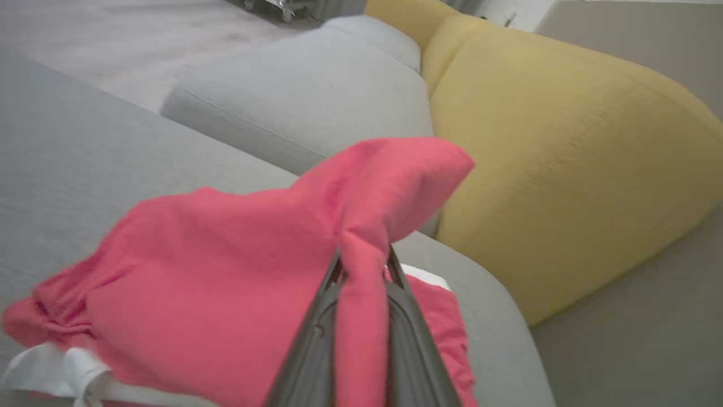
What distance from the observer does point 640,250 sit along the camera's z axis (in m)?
0.439

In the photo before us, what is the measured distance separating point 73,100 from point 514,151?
0.591 m

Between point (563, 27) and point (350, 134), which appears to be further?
point (563, 27)

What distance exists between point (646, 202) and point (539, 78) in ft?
0.900

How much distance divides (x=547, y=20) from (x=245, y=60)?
1423 mm

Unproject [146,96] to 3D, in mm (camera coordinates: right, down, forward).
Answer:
(-728, -437, 913)

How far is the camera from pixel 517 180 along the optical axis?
0.441 meters

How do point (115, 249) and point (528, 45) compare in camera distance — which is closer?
point (115, 249)

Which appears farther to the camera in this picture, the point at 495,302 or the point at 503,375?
the point at 495,302

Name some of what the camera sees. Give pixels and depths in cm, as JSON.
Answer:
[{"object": "garment", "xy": [225, 272], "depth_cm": 11.7}]

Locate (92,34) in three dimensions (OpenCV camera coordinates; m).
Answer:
(-1.065, -0.755, 1.028)

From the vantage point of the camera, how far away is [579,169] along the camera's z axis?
0.386m

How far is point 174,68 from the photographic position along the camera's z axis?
1103 mm

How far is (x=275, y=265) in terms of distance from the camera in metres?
0.112

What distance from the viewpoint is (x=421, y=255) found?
0.364 metres

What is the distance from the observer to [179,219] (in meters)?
0.136

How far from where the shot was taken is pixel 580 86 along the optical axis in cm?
39.9

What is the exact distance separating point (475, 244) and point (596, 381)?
326mm
